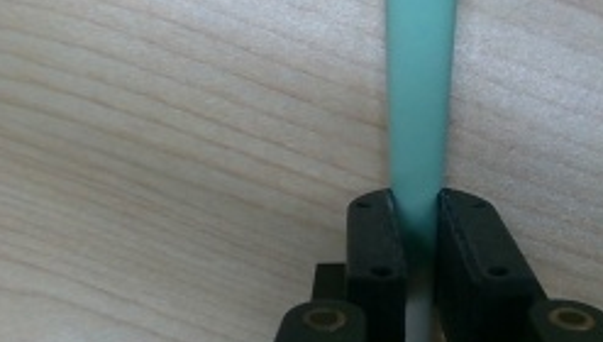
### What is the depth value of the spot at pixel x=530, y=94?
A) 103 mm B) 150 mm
A

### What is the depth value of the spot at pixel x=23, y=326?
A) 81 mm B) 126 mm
B

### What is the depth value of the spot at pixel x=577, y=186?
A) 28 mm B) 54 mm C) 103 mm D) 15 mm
C

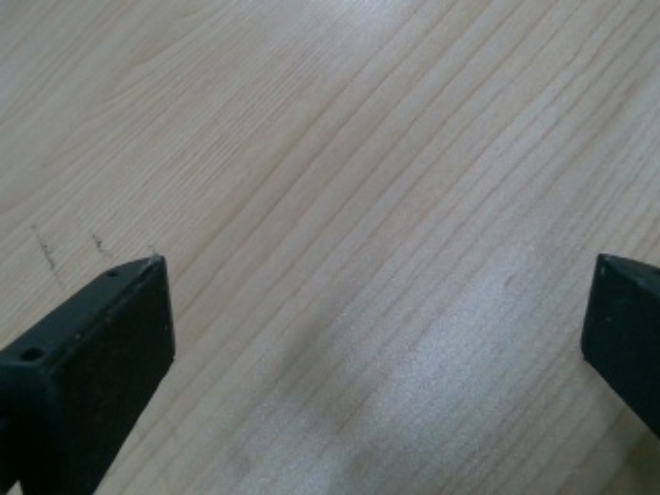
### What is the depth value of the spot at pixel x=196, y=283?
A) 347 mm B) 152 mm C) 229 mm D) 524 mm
B

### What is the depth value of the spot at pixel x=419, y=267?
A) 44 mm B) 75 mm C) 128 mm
C

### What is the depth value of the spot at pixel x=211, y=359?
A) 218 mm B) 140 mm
B

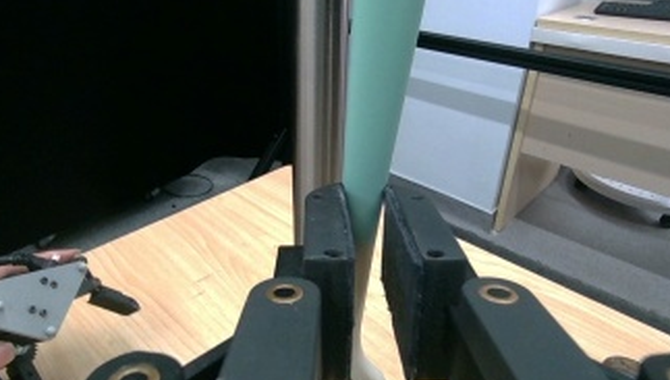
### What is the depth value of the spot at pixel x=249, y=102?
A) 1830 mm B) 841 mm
A

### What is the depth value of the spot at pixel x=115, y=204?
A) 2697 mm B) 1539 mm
B

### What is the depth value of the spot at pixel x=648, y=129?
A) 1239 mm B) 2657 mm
A

